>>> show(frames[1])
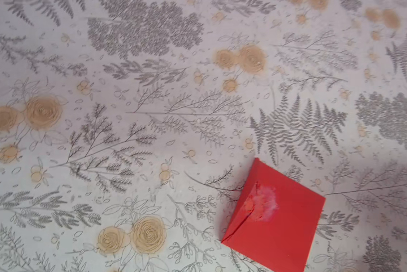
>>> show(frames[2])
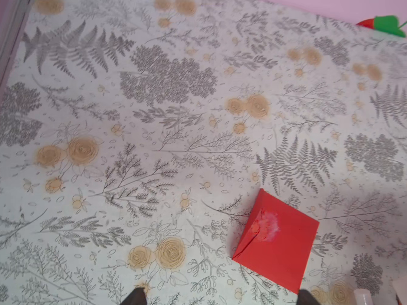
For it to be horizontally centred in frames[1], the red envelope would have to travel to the left.
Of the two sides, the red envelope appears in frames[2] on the right.
